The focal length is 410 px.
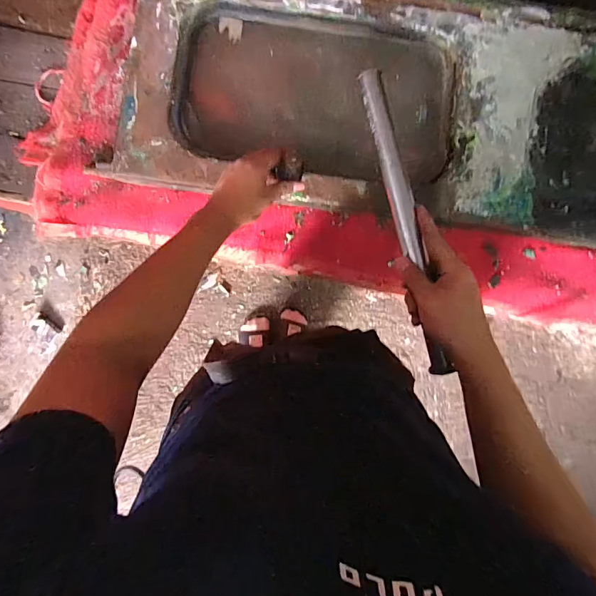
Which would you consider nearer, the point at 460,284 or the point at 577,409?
the point at 460,284

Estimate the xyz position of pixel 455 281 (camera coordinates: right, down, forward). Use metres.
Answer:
(0.155, -0.020, 0.408)

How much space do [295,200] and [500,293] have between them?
40.7cm

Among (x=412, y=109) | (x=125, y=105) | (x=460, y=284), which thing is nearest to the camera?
(x=460, y=284)

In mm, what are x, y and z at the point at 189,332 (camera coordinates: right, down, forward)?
(-358, 98, 1345)

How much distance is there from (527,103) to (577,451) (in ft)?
4.415

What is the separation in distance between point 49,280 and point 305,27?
1.205 metres

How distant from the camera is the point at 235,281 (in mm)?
1347

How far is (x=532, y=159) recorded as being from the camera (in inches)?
26.16

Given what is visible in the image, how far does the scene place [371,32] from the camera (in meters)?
0.619

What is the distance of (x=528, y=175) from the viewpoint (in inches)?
25.98

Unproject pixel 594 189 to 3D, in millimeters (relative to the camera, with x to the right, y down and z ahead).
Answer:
(491, -187, 668)

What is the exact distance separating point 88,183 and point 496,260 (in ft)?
2.357

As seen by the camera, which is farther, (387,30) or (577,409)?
(577,409)

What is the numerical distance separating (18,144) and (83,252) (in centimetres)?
69.9

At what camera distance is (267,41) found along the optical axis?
2.022 ft

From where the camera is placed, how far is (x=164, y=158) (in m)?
0.603

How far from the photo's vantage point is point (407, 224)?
43.9 cm

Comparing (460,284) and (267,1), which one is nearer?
(460,284)

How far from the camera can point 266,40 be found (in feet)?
2.021

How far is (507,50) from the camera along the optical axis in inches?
25.08

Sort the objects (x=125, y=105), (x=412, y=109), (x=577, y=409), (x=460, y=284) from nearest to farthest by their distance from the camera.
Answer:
(x=460, y=284) → (x=125, y=105) → (x=412, y=109) → (x=577, y=409)

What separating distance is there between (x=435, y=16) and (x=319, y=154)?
0.303 meters
